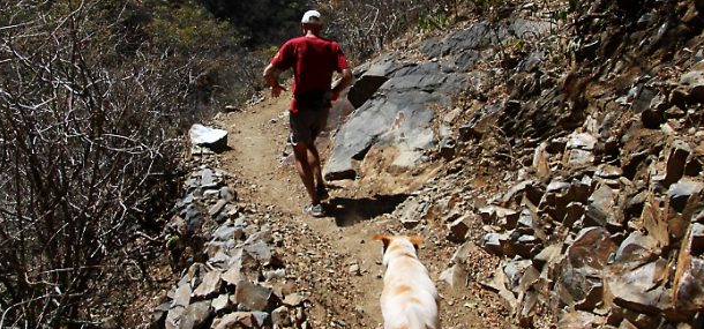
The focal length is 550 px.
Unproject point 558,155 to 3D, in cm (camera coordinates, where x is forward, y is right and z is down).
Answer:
(425, 158, -7)

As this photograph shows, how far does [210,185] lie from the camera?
21.5 ft

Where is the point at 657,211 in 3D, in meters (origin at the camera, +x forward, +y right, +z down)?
(2.97, 1.64, 0.25)

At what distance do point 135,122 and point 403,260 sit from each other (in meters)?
4.48

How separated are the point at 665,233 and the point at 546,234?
101cm

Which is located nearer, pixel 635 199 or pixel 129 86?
pixel 635 199

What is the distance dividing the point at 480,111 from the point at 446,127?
46 centimetres

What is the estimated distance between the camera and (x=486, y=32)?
267 inches

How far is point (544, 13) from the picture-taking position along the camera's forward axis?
6.16 meters

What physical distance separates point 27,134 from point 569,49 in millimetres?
4694

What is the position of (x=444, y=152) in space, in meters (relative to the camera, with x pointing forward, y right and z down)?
(5.57, 0.93, -0.12)

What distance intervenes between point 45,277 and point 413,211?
10.3 ft

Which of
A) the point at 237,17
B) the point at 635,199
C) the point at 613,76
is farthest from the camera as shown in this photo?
the point at 237,17

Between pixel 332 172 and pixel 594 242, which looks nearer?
pixel 594 242

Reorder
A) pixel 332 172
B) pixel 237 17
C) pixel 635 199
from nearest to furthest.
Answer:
pixel 635 199
pixel 332 172
pixel 237 17

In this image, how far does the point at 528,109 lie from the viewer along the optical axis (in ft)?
16.0

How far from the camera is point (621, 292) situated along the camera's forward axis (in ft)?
9.44

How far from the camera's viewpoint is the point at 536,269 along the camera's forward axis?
12.1 ft

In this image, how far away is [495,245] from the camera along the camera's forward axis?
4.12m

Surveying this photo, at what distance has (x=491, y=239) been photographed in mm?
4162

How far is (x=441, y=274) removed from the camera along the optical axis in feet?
14.0

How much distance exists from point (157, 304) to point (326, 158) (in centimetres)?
283

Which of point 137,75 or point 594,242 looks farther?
point 137,75
